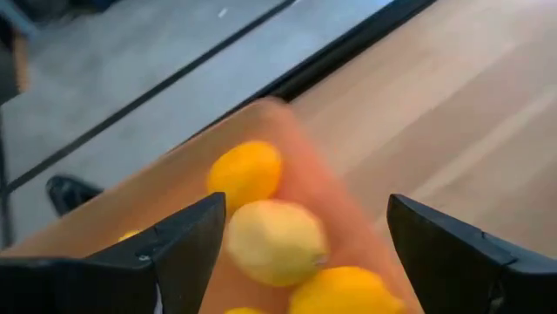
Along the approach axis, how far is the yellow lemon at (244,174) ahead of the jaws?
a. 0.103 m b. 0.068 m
a
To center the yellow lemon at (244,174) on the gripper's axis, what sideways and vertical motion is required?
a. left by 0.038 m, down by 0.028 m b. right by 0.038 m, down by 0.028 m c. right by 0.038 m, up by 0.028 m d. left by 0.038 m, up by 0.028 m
a
